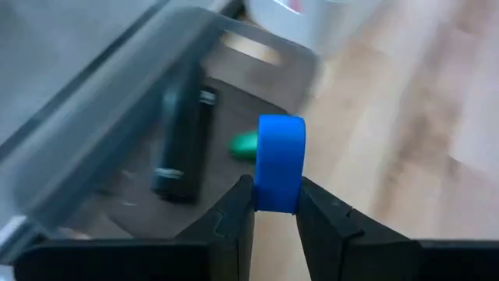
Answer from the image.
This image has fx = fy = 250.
the blue tape roll located at column 278, row 162 camera range ... 92 mm
the dark stapler located at column 183, row 148 left or right of hand ... Left
